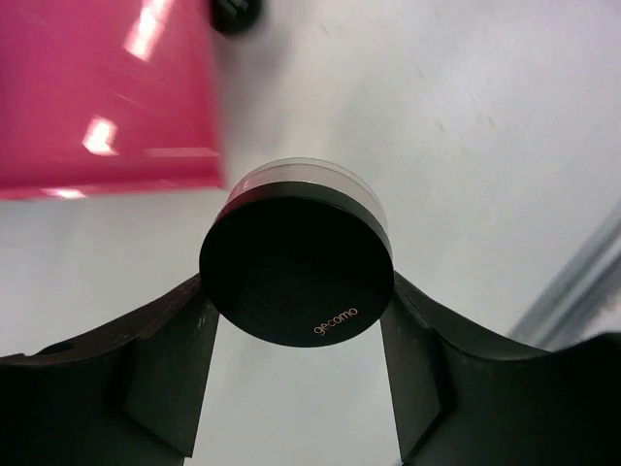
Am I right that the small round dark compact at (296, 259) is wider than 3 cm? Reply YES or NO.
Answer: YES
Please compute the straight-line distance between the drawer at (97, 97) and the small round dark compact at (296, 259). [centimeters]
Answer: 24.5
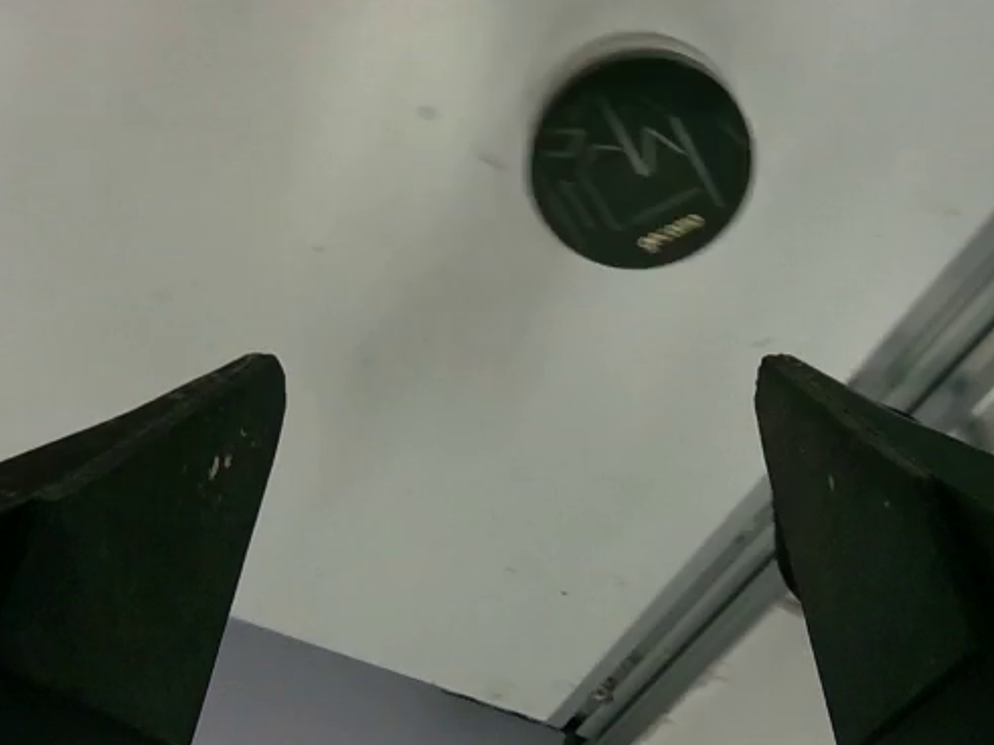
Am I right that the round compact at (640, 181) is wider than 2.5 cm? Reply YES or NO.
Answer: YES
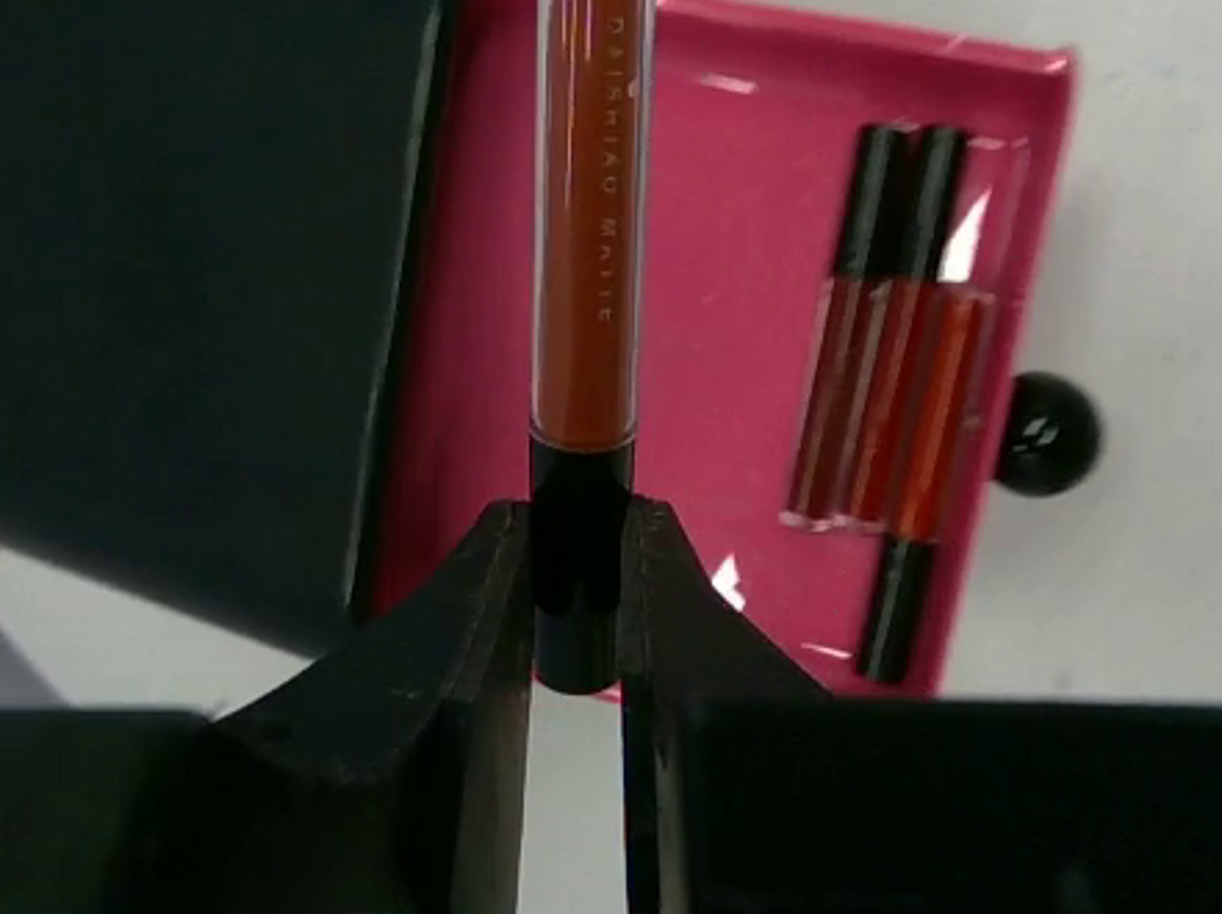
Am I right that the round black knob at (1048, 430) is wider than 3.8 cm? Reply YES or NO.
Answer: NO
